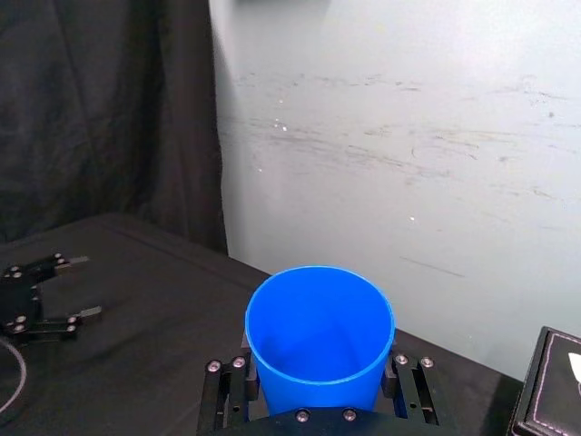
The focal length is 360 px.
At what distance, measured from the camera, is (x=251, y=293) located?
544 mm

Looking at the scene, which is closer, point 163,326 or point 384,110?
point 163,326

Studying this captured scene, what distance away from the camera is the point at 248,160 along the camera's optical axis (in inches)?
36.28

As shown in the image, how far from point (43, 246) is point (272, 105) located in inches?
21.82

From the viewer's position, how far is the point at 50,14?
0.638 metres

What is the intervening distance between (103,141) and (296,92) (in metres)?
0.426

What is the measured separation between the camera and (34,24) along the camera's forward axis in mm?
629

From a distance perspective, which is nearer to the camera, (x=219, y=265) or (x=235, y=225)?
(x=219, y=265)

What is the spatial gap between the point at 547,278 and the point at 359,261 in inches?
13.76

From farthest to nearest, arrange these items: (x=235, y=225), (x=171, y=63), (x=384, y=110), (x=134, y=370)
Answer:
(x=235, y=225)
(x=171, y=63)
(x=384, y=110)
(x=134, y=370)

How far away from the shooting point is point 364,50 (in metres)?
0.632

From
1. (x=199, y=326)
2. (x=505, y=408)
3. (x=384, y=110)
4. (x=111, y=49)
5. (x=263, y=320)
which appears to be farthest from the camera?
(x=111, y=49)

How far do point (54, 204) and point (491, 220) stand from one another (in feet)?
2.770

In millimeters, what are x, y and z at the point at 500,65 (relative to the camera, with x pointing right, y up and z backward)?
(299, 228, -512)

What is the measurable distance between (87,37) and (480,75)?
70.7 centimetres

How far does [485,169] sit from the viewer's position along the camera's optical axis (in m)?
0.572

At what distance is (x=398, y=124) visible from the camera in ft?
2.097

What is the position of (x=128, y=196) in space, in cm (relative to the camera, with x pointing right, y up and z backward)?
(-39.6, 6.5, -85.1)

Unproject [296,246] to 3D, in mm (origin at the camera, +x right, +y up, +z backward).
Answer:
(6, -58, -911)

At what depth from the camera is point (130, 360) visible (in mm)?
425

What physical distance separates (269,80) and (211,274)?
45.5cm

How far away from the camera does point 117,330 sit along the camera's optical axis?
0.473 m

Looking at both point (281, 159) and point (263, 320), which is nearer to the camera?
point (263, 320)
